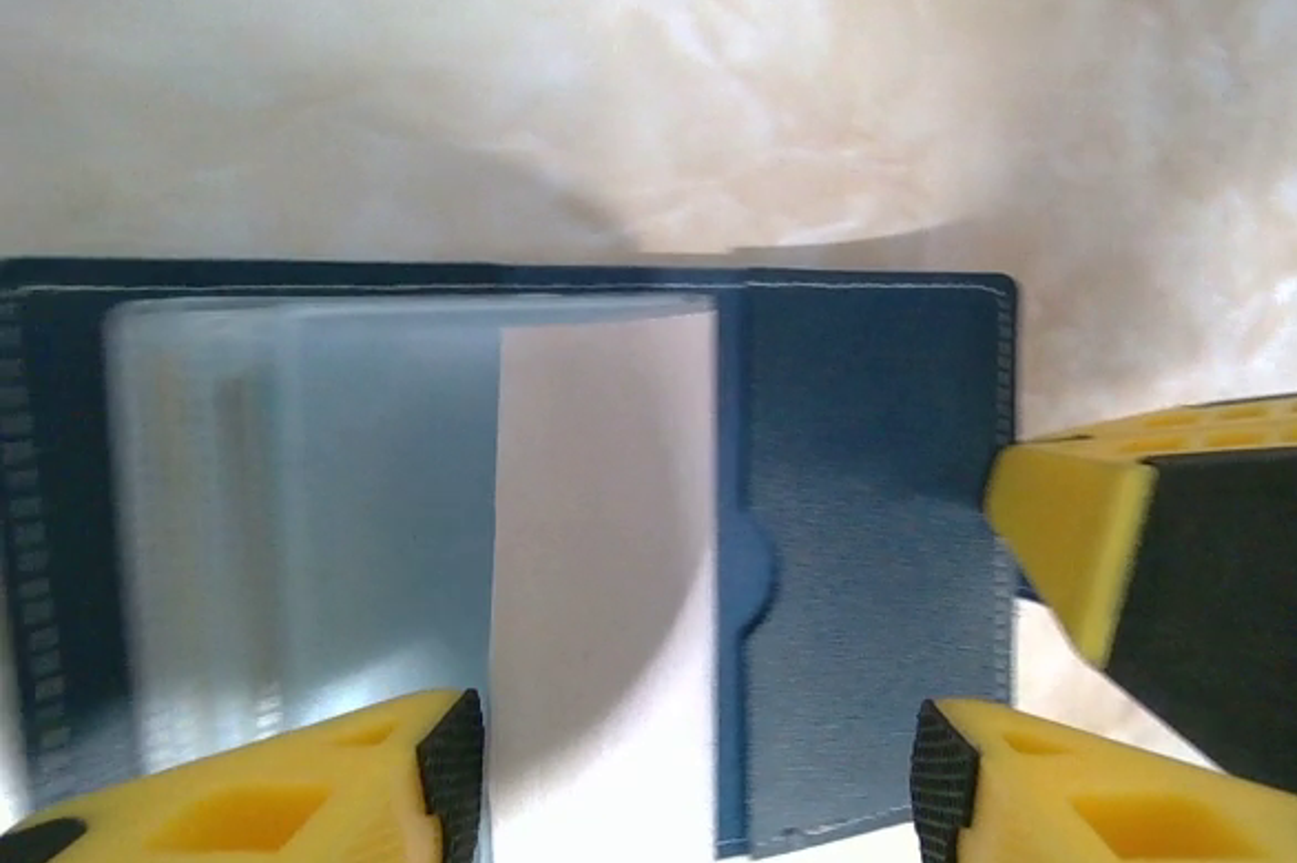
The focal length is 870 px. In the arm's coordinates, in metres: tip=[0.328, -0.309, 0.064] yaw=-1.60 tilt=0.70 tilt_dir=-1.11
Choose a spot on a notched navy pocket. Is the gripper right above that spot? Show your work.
Notched navy pocket: at (864, 547)
Where the gripper would land: (534, 621)
Gap right in the picture ≈ 0.065 m
Gap up in the picture ≈ 0.001 m
Picture right, in the arm's axes = (cos(yaw), sin(yaw)) = (cos(-1.60), sin(-1.60)) = (-0.029, -1.000)
Picture up, in the arm's axes = (-sin(yaw), cos(yaw)) = (1.000, -0.029)
Move = gap right × picture right + gap up × picture up = 0.065 × (-0.029, -1.000) + 0.001 × (1.000, -0.029) = (-0.001, -0.065) m
New position = tip + move = (0.328, -0.309) + (-0.001, -0.065) = (0.327, -0.374) m
Distance to move = √((-0.001)² + (-0.065)²) = 0.065 m
Lined up (within 0.02 m)? 0.065 ≥ 0.02, so no
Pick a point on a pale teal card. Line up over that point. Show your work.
Pale teal card: at (313, 523)
Where the gripper would land: (534, 621)
Gap right in the picture ≈ -0.029 m
Gap up in the picture ≈ 0.019 m
Picture right, in the arm's axes = (cos(yaw), sin(yaw)) = (cos(-1.60), sin(-1.60)) = (-0.029, -1.000)
Picture up, in the arm's axes = (-sin(yaw), cos(yaw)) = (1.000, -0.029)
Move = gap right × picture right + gap up × picture up = -0.029 × (-0.029, -1.000) + 0.019 × (1.000, -0.029) = (0.020, 0.028) m
New position = tip + move = (0.328, -0.309) + (0.020, 0.028) = (0.348, -0.281) m
Distance to move = √(0.020² + 0.028²) = 0.034 m
Lined up already (within 0.02 m)? 0.034 ≥ 0.02, so no
